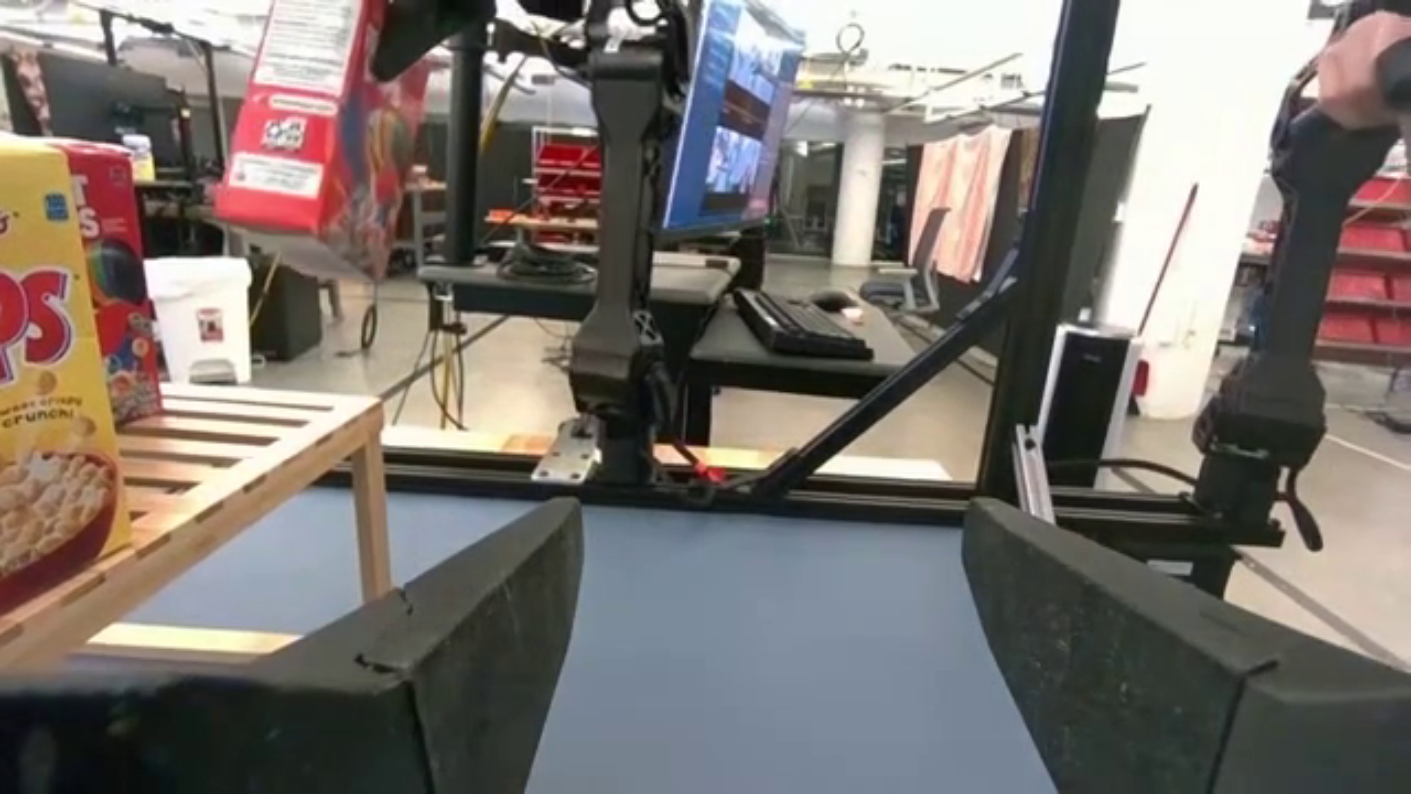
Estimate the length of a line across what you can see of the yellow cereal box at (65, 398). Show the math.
Physical span ≈ 12.2 cm
Edge pixels: (65, 155), (65, 578)
Span in the image = 578 − 155 = 423 px
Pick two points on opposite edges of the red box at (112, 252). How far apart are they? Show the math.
Physical span ≈ 12.5 cm
Edge pixels: (85, 141), (153, 413)
Span in the image = √((153 − 85)² + (413 − 141)²) = 280 px
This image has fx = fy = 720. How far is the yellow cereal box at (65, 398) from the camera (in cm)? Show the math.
Distance = focal length × physical span / span in the image = 720 × 12.2 / 423 = 20.8 cm
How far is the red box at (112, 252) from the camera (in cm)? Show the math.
Distance = focal length × physical span / span in the image = 720 × 12.5 / 280 = 32.1 cm
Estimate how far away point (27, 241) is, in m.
0.19
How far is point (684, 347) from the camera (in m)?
1.09
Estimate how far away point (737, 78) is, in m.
1.04
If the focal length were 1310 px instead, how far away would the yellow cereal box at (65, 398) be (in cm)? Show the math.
Distance = focal length × physical span / span in the image = 1310 × 12.2 / 423 = 37.8 cm
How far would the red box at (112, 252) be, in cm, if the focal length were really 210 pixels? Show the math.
Distance = focal length × physical span / span in the image = 210 × 12.5 / 280 = 9.4 cm
